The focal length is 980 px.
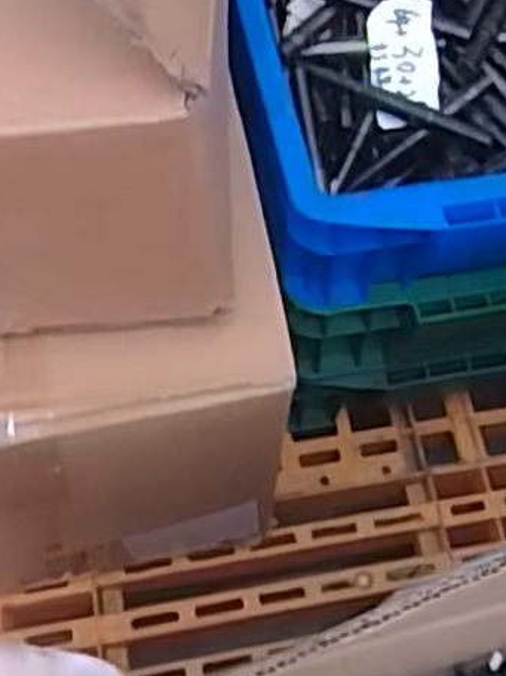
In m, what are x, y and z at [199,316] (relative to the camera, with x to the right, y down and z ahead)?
(-0.029, -0.012, 0.544)

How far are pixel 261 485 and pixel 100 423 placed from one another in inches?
7.03

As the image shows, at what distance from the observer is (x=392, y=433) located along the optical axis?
34.71 inches

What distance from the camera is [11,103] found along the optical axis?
401 mm

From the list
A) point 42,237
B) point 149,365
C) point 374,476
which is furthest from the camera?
point 374,476

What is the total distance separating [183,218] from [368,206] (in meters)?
0.15

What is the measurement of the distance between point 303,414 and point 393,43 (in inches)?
13.18

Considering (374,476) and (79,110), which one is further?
(374,476)

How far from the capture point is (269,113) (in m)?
0.60

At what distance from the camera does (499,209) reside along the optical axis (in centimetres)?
56.6

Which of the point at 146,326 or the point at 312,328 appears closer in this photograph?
the point at 146,326

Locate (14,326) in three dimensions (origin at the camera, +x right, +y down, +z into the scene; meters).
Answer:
(-0.129, -0.006, 0.539)

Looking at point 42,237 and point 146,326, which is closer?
point 42,237

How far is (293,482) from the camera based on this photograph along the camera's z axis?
86.2 centimetres

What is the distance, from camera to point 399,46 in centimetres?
65.2

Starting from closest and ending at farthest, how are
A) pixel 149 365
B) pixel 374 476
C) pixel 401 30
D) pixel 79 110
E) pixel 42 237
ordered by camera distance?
pixel 79 110
pixel 42 237
pixel 149 365
pixel 401 30
pixel 374 476

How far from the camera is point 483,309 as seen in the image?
26.23 inches

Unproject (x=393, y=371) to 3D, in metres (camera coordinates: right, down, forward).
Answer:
(0.110, 0.026, 0.761)

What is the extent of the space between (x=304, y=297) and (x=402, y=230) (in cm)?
11.0

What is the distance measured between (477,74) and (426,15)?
54 mm

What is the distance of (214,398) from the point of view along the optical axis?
21.49 inches

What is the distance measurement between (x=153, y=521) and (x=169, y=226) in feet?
0.99

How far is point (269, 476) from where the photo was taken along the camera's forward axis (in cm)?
66.6
